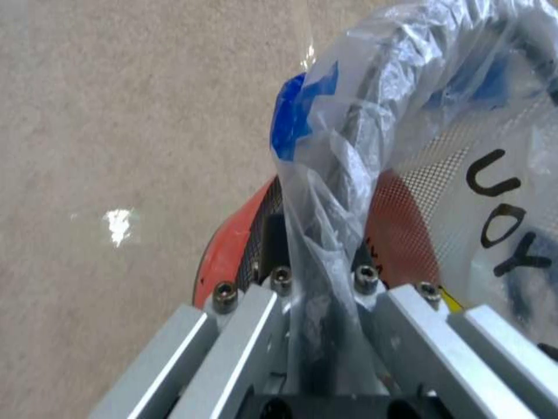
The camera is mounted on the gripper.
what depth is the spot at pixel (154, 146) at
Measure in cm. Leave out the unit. 45.1
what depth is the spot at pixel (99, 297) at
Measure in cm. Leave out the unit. 38.4
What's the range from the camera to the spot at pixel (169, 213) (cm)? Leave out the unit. 43.5
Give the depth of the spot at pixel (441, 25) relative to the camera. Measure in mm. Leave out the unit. 107
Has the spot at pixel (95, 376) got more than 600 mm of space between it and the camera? no
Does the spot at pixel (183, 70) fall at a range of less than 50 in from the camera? yes
